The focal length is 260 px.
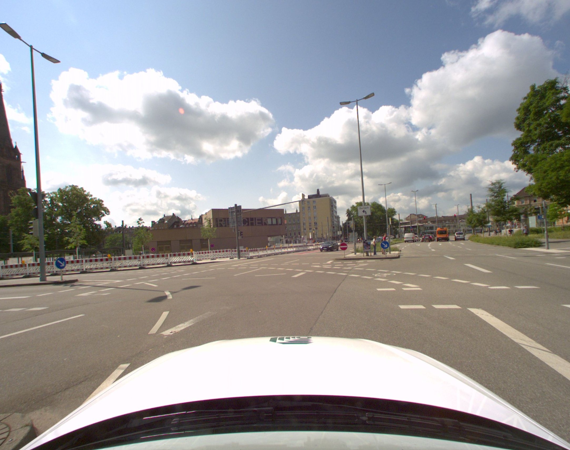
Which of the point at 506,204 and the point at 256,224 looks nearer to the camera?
the point at 506,204

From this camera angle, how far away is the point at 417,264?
13.4 meters

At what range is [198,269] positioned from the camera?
16491 millimetres

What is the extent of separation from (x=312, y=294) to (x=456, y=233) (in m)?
55.2

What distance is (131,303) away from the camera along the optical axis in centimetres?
684

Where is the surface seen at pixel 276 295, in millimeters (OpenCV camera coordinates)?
(-258, 1985, 7218)

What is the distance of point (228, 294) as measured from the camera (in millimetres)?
7543

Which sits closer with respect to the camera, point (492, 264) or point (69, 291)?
point (69, 291)

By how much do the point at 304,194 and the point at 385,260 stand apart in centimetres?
1252

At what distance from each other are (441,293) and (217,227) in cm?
3770

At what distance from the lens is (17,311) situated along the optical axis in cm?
666

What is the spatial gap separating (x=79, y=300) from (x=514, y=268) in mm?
15671

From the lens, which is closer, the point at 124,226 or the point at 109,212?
the point at 124,226

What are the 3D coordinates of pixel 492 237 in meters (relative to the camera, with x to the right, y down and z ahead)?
(24.74, 1.49, 30.39)

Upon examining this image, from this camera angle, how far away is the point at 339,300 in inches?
246

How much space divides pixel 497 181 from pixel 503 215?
11.6 ft

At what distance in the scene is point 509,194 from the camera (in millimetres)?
26226

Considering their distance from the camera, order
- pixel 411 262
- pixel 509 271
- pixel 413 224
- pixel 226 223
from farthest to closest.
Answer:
pixel 413 224 > pixel 226 223 > pixel 411 262 > pixel 509 271

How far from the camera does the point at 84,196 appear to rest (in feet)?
228

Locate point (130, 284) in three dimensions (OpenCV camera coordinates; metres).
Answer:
(-6.65, 2.52, 10.92)

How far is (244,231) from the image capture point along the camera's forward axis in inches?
1694

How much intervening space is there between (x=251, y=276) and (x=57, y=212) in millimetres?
78446

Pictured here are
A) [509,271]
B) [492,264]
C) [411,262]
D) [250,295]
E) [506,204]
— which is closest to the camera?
[250,295]
